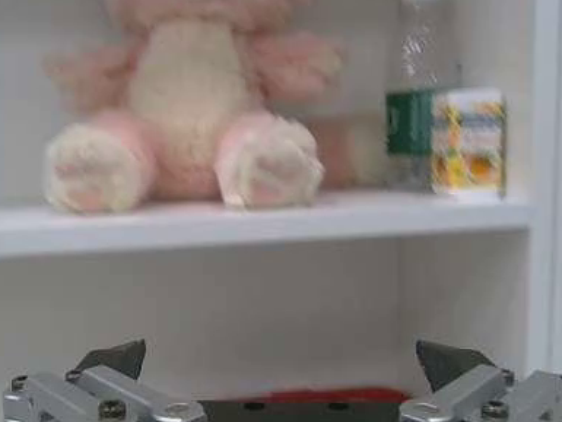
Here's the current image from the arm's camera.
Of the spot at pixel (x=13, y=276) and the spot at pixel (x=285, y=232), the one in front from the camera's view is the spot at pixel (x=285, y=232).
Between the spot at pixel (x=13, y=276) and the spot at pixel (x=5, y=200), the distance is 0.08 m.
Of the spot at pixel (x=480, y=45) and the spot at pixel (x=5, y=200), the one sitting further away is the spot at pixel (x=5, y=200).
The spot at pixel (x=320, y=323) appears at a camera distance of 0.64 m.
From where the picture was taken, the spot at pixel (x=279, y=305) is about 0.62 m away.
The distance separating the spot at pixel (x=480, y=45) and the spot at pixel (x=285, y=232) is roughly 0.23 m.
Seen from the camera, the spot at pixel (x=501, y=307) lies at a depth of 0.45 m.
